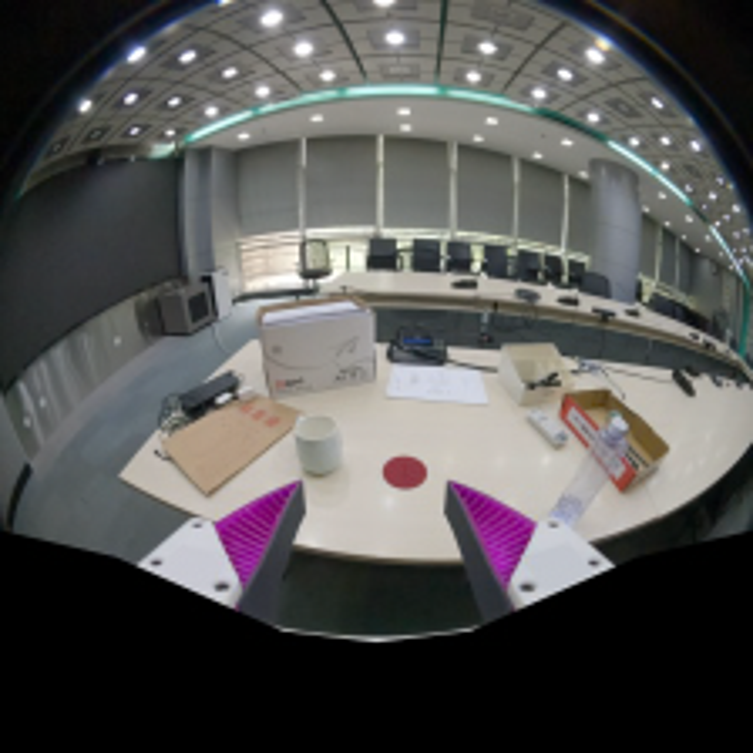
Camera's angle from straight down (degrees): 61
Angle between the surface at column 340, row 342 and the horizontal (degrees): 90
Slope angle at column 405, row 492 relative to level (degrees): 0
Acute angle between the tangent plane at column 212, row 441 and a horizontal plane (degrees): 4
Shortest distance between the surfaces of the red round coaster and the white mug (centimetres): 8.5
